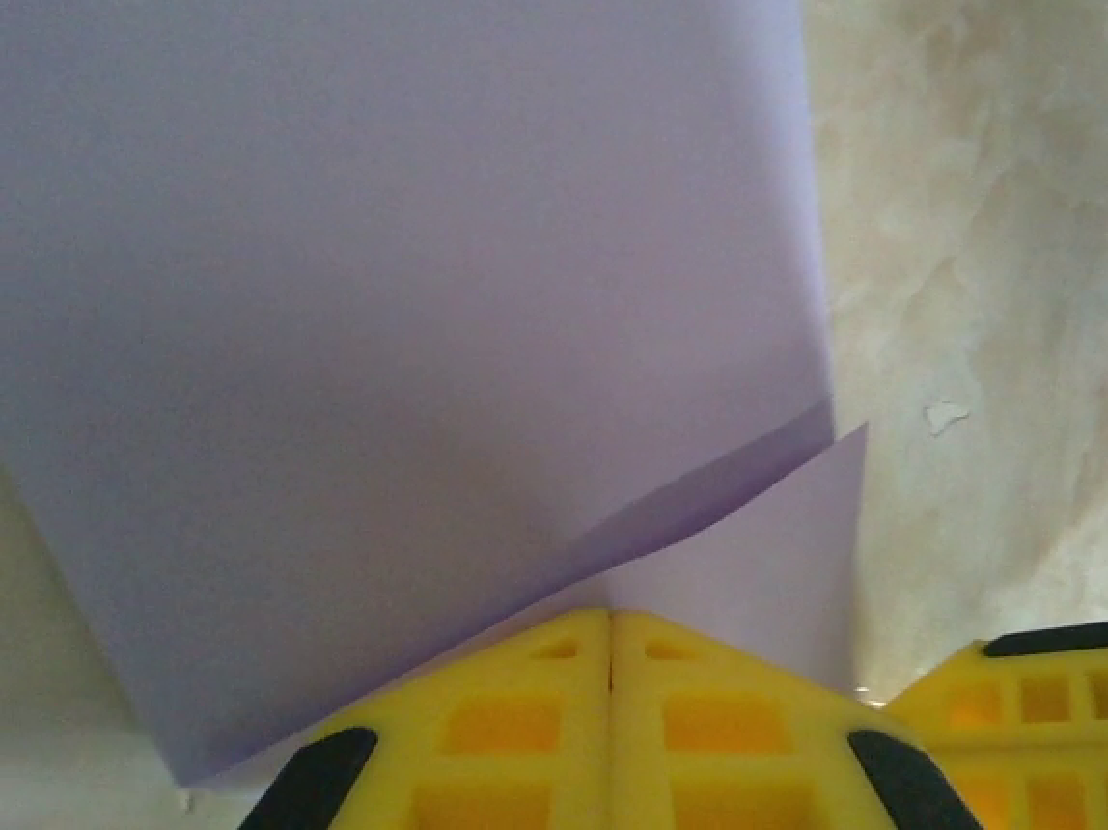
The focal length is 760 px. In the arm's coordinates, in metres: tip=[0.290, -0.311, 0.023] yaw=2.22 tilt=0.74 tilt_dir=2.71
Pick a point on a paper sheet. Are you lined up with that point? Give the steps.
Paper sheet: pixel (425, 292)
Where the gripper would land if lowered straight down: (572, 626)
Gap right in the picture ≈ -0.020 m
Gap up in the picture ≈ 0.044 m
Picture right, in the arm's axes = (cos(yaw), sin(yaw)) = (cos(2.22), sin(2.22)) = (-0.605, 0.797)
Picture up, in the arm's axes = (-sin(yaw), cos(yaw)) = (-0.797, -0.605)
Move = gap right · picture right + gap up · picture up = -0.020 · (-0.605, 0.797) + 0.044 · (-0.797, -0.605) = (-0.023, -0.043) m
Goal = tip + move = (0.290, -0.311) + (-0.023, -0.043) = (0.267, -0.354) m
Length of the move = √((-0.023)² + (-0.043)²) = 0.049 m
Lined up (within 0.02 m)? 0.049 ≥ 0.02, so no
